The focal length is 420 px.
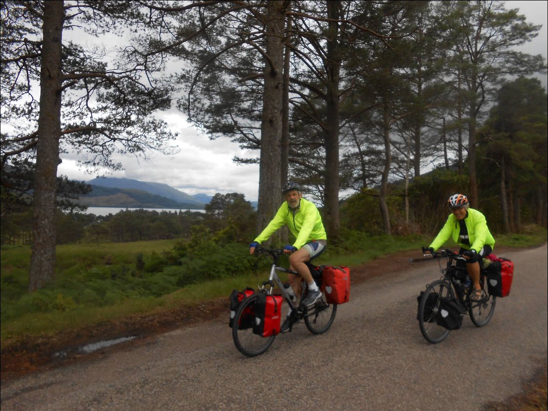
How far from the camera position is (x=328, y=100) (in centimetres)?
1678

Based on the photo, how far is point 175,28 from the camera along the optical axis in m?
10.4

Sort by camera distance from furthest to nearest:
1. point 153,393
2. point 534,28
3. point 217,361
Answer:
point 534,28 → point 217,361 → point 153,393

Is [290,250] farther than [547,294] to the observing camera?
No

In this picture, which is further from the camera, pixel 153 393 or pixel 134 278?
pixel 134 278

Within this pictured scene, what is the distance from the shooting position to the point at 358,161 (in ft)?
85.5

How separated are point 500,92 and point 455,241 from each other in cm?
2557

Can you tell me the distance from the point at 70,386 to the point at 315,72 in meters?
12.3

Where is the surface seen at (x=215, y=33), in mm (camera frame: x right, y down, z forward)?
(-1583, -4665, 11258)

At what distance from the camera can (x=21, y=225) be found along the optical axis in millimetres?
15750

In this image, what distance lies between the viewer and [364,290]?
8859 millimetres

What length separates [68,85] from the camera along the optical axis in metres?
10.6

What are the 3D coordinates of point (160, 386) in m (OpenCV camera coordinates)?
(-1.14, 1.82, 4.18)

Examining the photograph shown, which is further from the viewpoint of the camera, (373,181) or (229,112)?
(373,181)

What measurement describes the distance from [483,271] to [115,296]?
6449mm

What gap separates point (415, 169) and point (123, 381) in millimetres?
28474

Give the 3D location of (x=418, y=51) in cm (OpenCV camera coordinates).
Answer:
(401, -428, 1154)

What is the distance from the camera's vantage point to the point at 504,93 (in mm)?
27062

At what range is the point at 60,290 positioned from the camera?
27.1 feet

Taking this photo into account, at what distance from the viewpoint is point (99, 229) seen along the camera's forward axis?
14.5 m

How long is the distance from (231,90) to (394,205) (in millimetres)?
11601

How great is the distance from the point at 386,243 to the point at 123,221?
1079 cm

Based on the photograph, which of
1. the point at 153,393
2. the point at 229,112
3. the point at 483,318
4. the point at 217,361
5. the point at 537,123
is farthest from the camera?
the point at 537,123
